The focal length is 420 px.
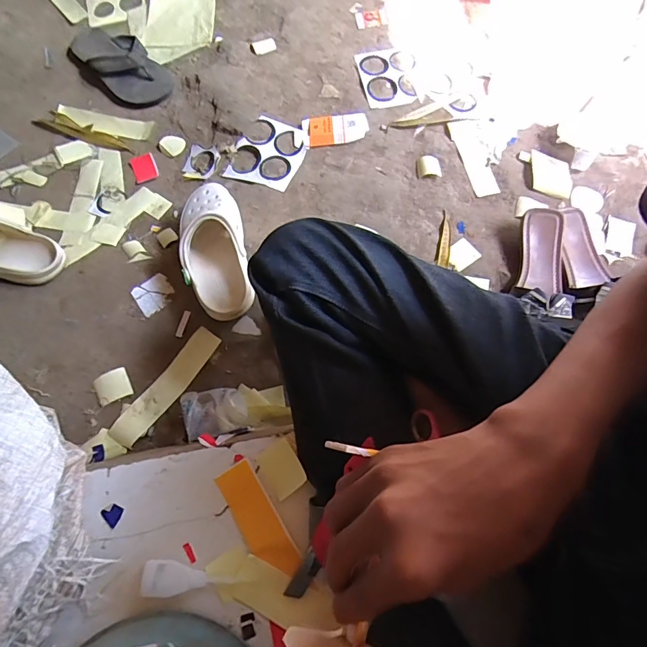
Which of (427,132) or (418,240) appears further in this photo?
(427,132)

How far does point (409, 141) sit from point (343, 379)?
0.520 metres

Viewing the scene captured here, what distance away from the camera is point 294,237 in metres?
0.442

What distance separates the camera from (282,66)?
0.830m

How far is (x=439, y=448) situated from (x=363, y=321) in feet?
0.658

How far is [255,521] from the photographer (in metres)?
0.457

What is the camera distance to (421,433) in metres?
0.428

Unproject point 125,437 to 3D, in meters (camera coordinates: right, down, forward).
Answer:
(-0.280, 0.161, 0.593)

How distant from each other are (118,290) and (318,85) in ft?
1.770

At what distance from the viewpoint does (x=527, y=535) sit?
0.693ft

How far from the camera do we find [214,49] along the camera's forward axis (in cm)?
85.8

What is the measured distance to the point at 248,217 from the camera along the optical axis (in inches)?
28.15

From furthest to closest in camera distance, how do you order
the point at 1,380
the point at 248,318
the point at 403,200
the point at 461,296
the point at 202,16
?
the point at 202,16 > the point at 403,200 > the point at 248,318 > the point at 1,380 > the point at 461,296

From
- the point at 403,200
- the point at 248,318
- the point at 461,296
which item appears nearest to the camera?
the point at 461,296

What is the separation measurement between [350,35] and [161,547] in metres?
0.950

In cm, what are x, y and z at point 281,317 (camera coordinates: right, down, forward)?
(-4.3, -0.6, 42.6)

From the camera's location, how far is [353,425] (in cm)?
44.2

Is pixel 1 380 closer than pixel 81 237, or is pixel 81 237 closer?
pixel 1 380

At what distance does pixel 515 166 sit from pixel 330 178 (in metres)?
0.331

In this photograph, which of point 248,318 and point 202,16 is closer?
point 248,318

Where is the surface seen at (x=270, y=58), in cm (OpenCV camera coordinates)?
(-10.7, -53.2, 83.9)

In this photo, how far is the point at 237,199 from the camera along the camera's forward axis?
0.728 meters

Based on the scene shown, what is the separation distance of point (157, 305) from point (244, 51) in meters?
0.559
